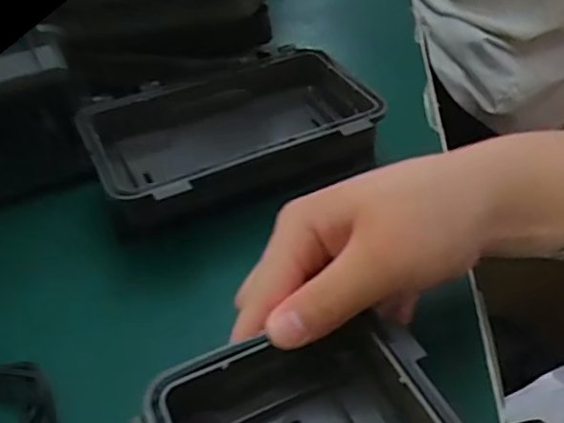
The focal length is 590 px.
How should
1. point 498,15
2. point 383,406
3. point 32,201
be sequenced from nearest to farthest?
point 383,406 → point 32,201 → point 498,15

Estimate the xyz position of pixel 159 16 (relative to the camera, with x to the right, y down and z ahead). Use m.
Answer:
(-0.080, -0.127, 0.387)

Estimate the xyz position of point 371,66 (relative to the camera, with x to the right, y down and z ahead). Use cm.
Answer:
(9.2, -14.9, 61.1)

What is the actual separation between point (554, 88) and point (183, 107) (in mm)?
576

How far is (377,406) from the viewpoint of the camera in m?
0.242

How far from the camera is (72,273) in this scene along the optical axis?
1.075 feet

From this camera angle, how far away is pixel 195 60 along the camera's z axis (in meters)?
0.408

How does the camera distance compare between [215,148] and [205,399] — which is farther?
[215,148]

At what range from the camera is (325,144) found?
347mm

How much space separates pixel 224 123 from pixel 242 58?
0.153 ft

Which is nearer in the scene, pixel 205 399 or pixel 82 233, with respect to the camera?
pixel 205 399

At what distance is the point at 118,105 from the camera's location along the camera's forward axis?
36.8 centimetres

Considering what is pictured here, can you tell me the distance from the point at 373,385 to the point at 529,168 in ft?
0.383

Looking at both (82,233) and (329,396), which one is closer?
(329,396)

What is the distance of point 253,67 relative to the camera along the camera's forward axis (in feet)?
1.333

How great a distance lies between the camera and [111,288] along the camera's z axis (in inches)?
13.02

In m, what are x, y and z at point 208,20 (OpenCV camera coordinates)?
(-0.048, -0.124, 0.386)

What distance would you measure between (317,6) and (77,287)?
0.394m

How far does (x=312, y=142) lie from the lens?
341mm

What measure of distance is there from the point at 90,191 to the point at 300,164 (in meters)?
0.125

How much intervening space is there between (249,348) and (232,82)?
22.0 centimetres

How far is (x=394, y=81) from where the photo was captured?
64.5cm

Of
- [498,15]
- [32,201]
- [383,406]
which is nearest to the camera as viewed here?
[383,406]
